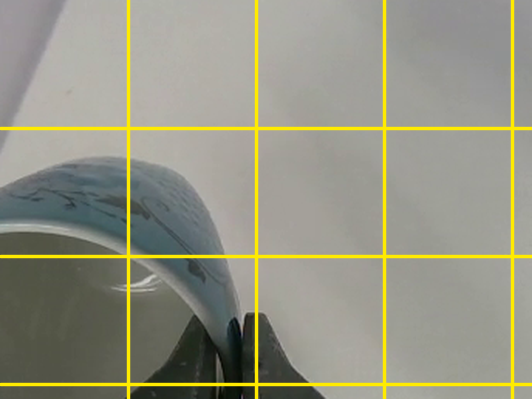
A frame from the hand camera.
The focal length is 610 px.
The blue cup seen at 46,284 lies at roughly eighteen centimetres from the camera.
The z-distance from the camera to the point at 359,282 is thirty-two centimetres.
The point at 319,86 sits thirty-two centimetres from the camera.
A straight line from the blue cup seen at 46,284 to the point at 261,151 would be nineteen centimetres long.
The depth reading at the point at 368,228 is thirty-one centimetres.
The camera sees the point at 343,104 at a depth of thirty-one centimetres.
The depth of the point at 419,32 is twenty-nine centimetres.
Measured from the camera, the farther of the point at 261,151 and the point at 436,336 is the point at 261,151.
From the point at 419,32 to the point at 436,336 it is fourteen centimetres.
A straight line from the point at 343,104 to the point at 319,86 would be two centimetres long.
